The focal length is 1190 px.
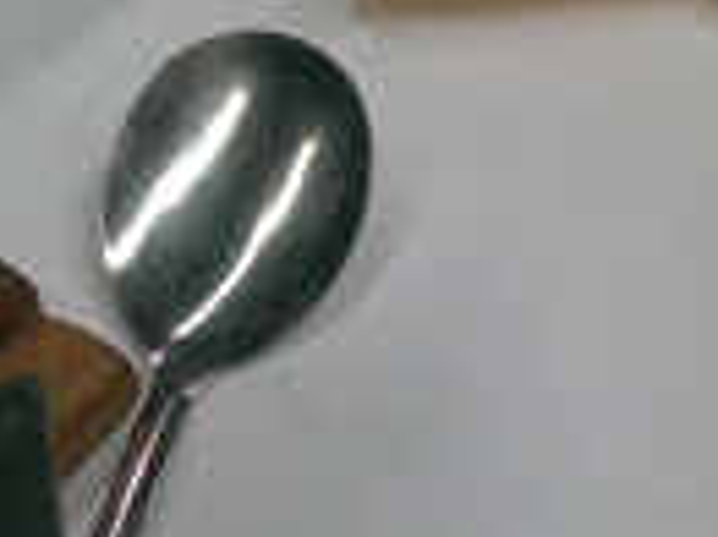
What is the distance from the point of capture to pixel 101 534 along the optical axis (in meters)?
0.15

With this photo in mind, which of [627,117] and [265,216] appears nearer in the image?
[265,216]

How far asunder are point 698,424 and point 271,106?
0.07 meters

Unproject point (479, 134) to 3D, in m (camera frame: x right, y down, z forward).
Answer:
(0.020, -0.022, 0.198)

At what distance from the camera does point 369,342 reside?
16.8 cm

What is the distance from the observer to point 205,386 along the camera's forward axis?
162 millimetres

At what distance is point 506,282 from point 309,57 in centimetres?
4.3

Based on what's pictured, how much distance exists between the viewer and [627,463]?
15.6 cm

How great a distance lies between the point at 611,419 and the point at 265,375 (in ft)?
0.16

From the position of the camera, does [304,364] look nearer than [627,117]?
Yes

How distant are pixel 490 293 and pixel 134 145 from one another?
0.179 ft

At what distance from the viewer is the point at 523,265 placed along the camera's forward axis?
0.587 feet

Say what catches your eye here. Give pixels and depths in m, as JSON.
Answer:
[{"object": "metal spoon", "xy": [227, 210], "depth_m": 0.167}]

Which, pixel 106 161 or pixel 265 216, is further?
pixel 106 161

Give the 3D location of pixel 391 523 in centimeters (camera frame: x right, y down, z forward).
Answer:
(0.4, 3.2, 14.9)

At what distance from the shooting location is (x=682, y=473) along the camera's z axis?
15.5 centimetres

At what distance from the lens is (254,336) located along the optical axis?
0.537 ft

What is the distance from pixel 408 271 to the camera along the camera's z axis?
177 mm
